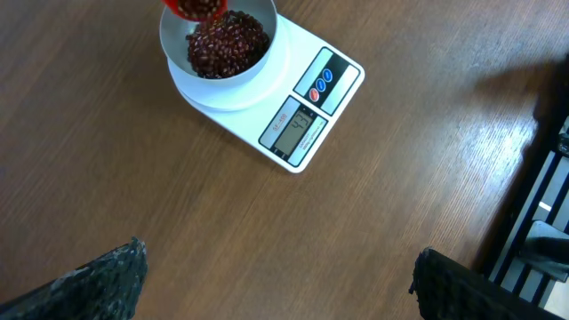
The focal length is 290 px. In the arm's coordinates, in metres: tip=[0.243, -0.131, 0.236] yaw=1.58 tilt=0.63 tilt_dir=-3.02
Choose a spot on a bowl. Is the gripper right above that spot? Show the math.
Bowl: at (176, 27)
Where the gripper would land: (300, 224)
Offset right in the image ≈ -0.132 m
Offset up in the image ≈ 0.211 m
Image right, in the arm's axes = (cos(yaw), sin(yaw)) = (cos(1.58), sin(1.58)) = (-0.009, 1.000)
Image up, in the arm's axes = (-sin(yaw), cos(yaw)) = (-1.000, -0.009)
Move = offset right × image right + offset up × image up = -0.132 × (-0.009, 1.000) + 0.211 × (-1.000, -0.009) = (-0.210, -0.134) m
Goal = tip + move = (0.243, -0.131) + (-0.210, -0.134) = (0.033, -0.265) m
Length of the move = √((-0.210)² + (-0.134)²) = 0.249 m
Lined up (within 0.02 m)? 0.249 ≥ 0.02, so no
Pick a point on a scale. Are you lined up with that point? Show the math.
Scale: at (279, 110)
Where the gripper would land: (300, 224)
Offset right in the image ≈ -0.024 m
Offset up in the image ≈ 0.131 m
Image right, in the arm's axes = (cos(yaw), sin(yaw)) = (cos(1.58), sin(1.58)) = (-0.009, 1.000)
Image up, in the arm's axes = (-sin(yaw), cos(yaw)) = (-1.000, -0.009)
Move = offset right × image right + offset up × image up = -0.024 × (-0.009, 1.000) + 0.131 × (-1.000, -0.009) = (-0.131, -0.025) m
Goal = tip + move = (0.243, -0.131) + (-0.131, -0.025) = (0.112, -0.156) m
Length of the move = √((-0.131)² + (-0.025)²) = 0.133 m
Lined up (within 0.02 m)? 0.133 ≥ 0.02, so no
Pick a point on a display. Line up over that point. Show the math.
Display: at (299, 124)
Where the gripper would land: (300, 224)
Offset right in the image ≈ -0.001 m
Offset up in the image ≈ 0.115 m
Image right, in the arm's axes = (cos(yaw), sin(yaw)) = (cos(1.58), sin(1.58)) = (-0.009, 1.000)
Image up, in the arm's axes = (-sin(yaw), cos(yaw)) = (-1.000, -0.009)
Move = offset right × image right + offset up × image up = -0.001 × (-0.009, 1.000) + 0.115 × (-1.000, -0.009) = (-0.115, -0.002) m
Goal = tip + move = (0.243, -0.131) + (-0.115, -0.002) = (0.128, -0.133) m
Length of the move = √((-0.115)² + (-0.002)²) = 0.115 m
Lined up before the move (within 0.02 m)? 0.115 ≥ 0.02, so no
